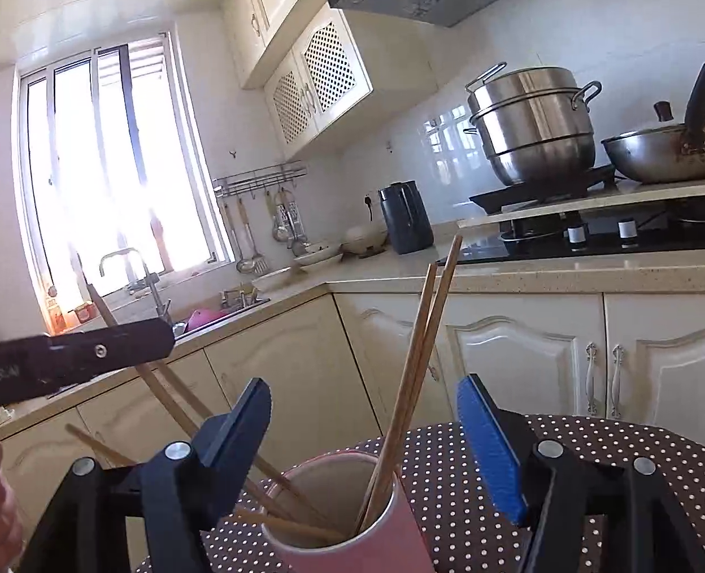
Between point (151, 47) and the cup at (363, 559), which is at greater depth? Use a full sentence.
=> Comparing the cup at (363, 559) and point (151, 47), the more distant object is point (151, 47).
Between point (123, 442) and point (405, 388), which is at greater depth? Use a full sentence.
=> Comparing point (405, 388) and point (123, 442), the more distant object is point (123, 442).
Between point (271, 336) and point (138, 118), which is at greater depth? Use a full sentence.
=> Comparing point (138, 118) and point (271, 336), the more distant object is point (138, 118).
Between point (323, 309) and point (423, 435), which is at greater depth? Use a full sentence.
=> Comparing point (423, 435) and point (323, 309), the more distant object is point (323, 309).
